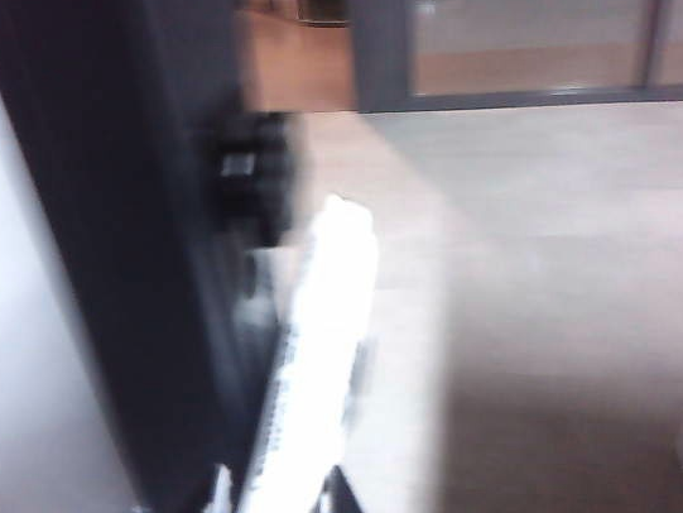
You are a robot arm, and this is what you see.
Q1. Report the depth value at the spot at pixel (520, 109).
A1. ~273 cm

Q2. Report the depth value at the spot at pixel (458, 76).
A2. ~258 cm

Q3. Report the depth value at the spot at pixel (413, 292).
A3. ~158 cm

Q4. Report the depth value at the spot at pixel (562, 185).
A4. ~204 cm

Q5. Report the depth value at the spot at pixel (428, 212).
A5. ~195 cm

